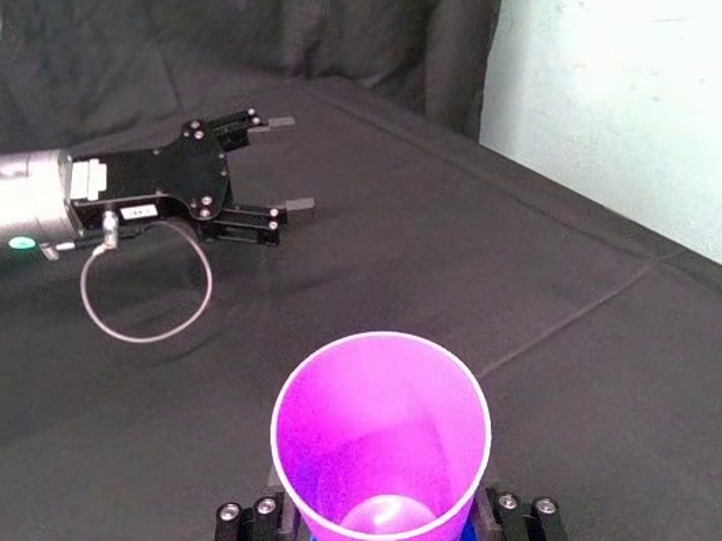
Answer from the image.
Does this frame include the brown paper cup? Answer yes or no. No
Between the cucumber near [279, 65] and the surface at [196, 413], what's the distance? The camera can't see the cucumber from here.
